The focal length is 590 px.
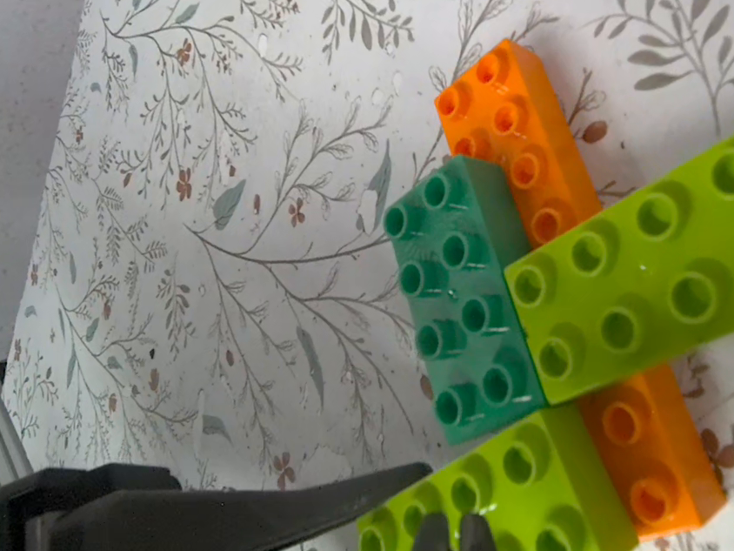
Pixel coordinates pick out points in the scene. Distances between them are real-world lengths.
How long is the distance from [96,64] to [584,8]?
409mm

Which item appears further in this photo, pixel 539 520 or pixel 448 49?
pixel 448 49

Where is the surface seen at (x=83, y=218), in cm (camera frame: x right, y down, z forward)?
(-20.4, -4.2, 46.5)

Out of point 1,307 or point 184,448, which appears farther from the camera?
point 1,307

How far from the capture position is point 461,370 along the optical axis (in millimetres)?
146

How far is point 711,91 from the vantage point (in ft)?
0.449

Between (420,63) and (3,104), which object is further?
(3,104)

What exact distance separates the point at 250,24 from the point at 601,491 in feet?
0.884

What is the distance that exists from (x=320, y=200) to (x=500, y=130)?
0.385 feet

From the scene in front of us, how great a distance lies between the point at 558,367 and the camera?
0.125 m

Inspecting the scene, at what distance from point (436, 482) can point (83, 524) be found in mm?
82

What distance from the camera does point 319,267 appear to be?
256mm

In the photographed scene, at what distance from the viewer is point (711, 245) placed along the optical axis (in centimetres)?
10.1

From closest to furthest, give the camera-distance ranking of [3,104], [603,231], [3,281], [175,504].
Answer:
[603,231], [175,504], [3,104], [3,281]

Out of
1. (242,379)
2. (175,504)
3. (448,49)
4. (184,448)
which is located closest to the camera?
(175,504)

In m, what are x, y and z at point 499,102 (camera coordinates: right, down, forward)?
(0.038, -0.046, 0.157)

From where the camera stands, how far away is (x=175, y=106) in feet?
1.195

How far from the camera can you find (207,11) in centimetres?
34.1

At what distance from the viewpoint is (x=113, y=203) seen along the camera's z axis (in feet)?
1.390

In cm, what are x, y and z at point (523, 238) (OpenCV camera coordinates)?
(4.2, -0.9, 14.9)

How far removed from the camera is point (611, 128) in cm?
15.7

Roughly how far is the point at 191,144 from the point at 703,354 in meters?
0.291
